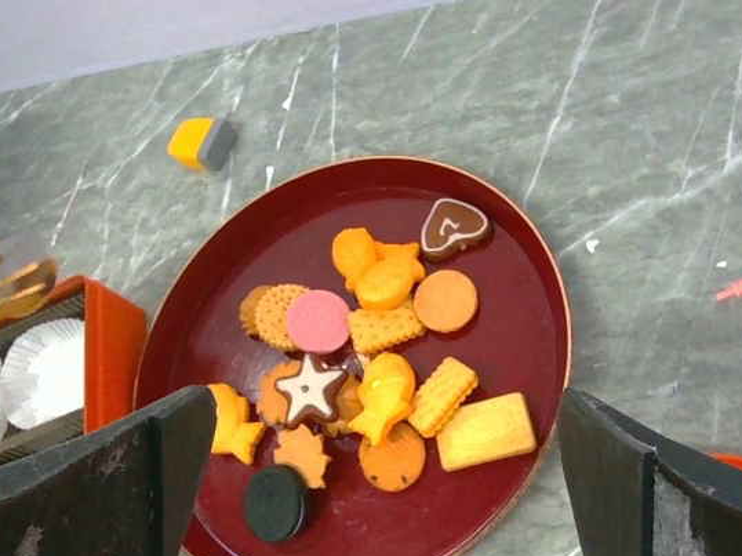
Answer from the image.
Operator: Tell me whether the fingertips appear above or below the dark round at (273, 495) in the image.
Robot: above
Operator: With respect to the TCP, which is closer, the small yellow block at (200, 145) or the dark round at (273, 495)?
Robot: the dark round
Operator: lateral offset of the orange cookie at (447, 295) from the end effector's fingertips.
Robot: right 3.0 centimetres
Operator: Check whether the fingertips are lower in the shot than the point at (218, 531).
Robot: no
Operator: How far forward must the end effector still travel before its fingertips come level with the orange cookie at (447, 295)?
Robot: 18.3 centimetres
